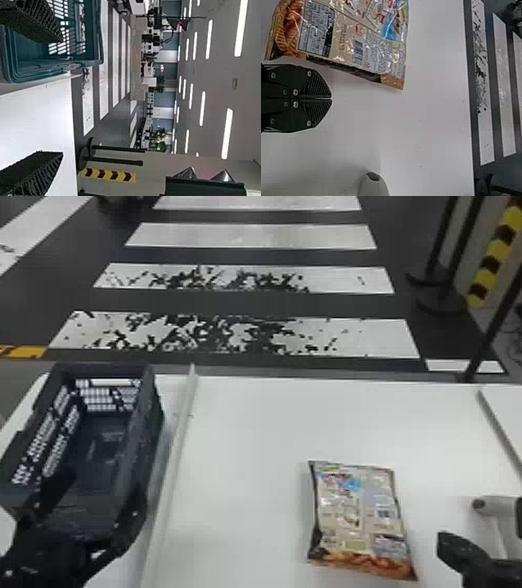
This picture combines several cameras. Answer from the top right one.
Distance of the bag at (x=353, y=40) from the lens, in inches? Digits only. 9.3
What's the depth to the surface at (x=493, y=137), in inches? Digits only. 95.6
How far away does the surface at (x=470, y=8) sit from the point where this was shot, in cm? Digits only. 232.9
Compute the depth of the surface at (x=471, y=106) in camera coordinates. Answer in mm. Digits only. 2102
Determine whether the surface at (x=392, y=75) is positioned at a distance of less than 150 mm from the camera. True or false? false
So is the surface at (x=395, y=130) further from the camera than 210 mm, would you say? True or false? true
